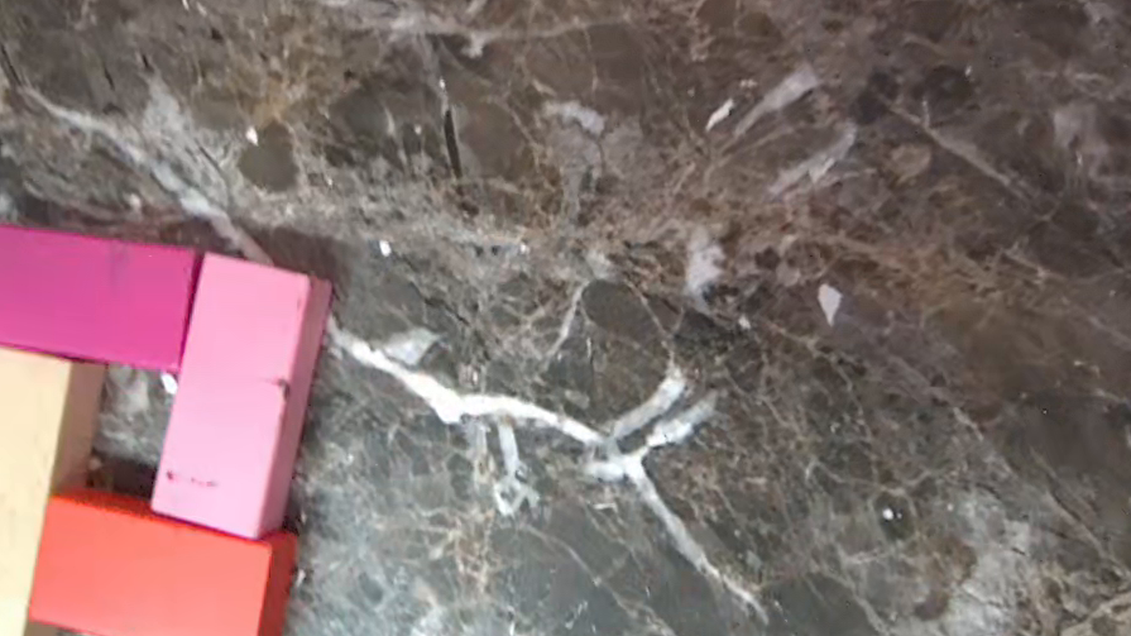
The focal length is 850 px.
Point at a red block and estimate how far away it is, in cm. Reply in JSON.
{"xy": [148, 580], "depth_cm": 20.7}
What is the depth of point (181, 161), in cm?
22.7
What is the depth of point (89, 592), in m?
0.21
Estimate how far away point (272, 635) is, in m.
0.21
